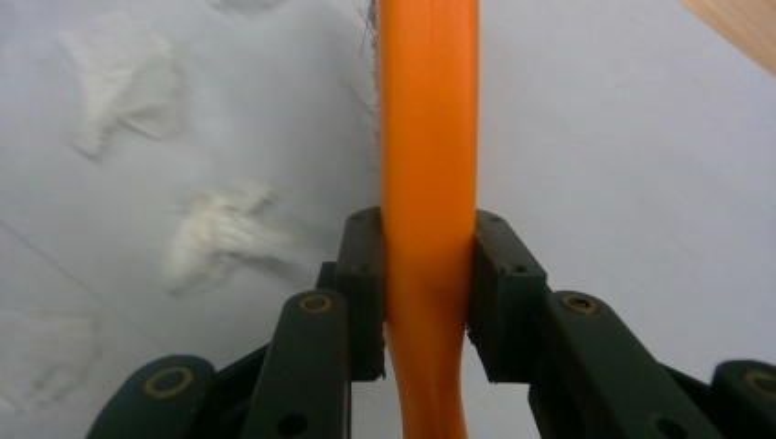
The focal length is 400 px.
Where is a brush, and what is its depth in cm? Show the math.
Position in the image: (427, 172)
Edge pixels: (381, 219), (474, 219)
Size in pixels = 474 - 381 = 93 px
Real size ≈ 2.1 cm
Distance from the camera = focal length × real size / size in pixels = 400 × 2.1 / 93 = 9.0 cm
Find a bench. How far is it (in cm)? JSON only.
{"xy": [621, 138], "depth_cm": 20.2}
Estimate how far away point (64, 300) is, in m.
0.14
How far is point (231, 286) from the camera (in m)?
0.15
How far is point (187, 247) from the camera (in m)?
0.15
